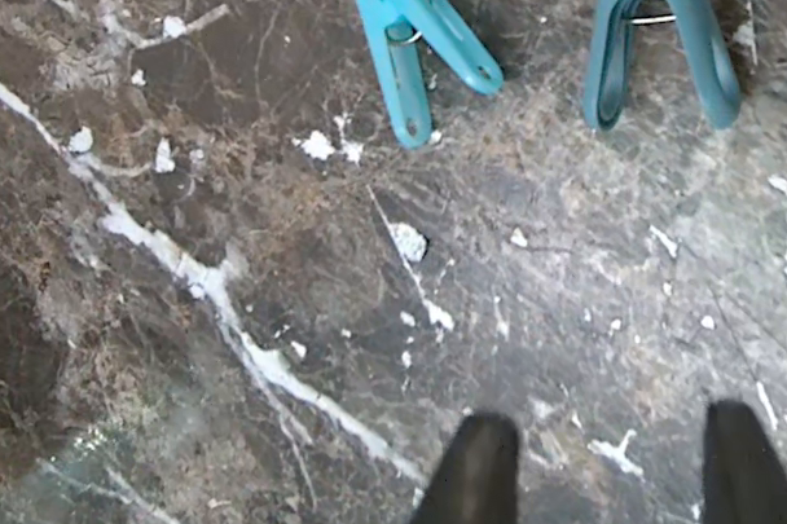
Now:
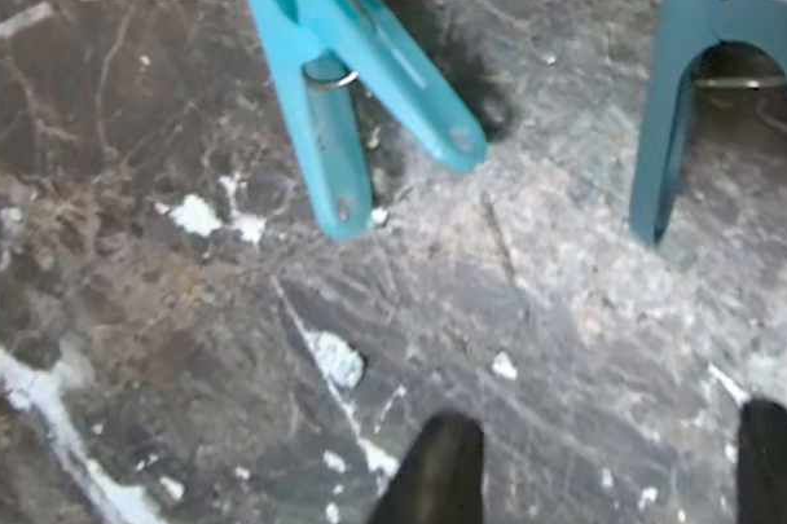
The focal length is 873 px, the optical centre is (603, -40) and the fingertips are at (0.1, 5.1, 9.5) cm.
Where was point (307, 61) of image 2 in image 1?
[388, 25]
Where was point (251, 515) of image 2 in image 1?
[352, 365]
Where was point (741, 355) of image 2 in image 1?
[670, 216]
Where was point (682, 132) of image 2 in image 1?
[620, 58]
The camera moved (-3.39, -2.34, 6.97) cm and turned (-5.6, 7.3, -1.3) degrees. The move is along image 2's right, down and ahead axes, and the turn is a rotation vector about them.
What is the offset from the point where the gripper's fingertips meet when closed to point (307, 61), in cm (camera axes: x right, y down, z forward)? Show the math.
In image 1: (388, 25)
Lens distortion: small
With the camera's turn undone = (388, 25) rotated by (5.6, -7.3, 1.3) degrees = (266, -66)
Disparity in y = -66 - 61 = -127 px
Pixels from centre = -66 - (-40) = -26 px
Depth = (focal length * move down - pixels from centre * move ahead) / disparity = (873 * (-2.34) - (-26) * 6.97) / (-127) = (-2042.82 - (-181.22)) / (-127) = -1861.6 / (-127) = 14.7 cm
Right of the camera = (x - centre x) * depth / focal length = (307 - 603) * 14.7 / 873 = -5.0 cm
Down from the camera = (y - centre y) * depth / focal length = (61 - (-40)) * 14.7 / 873 = 1.7 cm
From the fingertips = (right, down, depth) - fingertips = (-5.0, 1.7, 14.7) - (0.1, 5.1, 9.5) = (-5.1, -3.4, 5.2) cm
Between the fingers? no
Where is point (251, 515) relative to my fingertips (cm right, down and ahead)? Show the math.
In image 1: (352, 365)
Lens distortion: small
With the camera's turn undone = (352, 365) rotated by (5.6, -7.3, 1.3) degrees = (231, 274)
Disparity in y = 274 - 515 = -241 px
Pixels from centre = 274 - (-40) = 314 px
Depth = (focal length * move down - pixels from centre * move ahead) / disparity = (873 * (-2.34) - 314 * 6.97) / (-241) = (-2042.82 - 2188.58) / (-241) = -4231.4 / (-241) = 17.6 cm
Right of the camera: about -7.1 cm
Down from the camera: about 10.5 cm
From the fingertips = (right, down, depth) - fingertips = (-7.1, 10.5, 17.6) - (0.1, 5.1, 9.5) = (-7.2, 5.4, 8.1) cm
Between the fingers? no
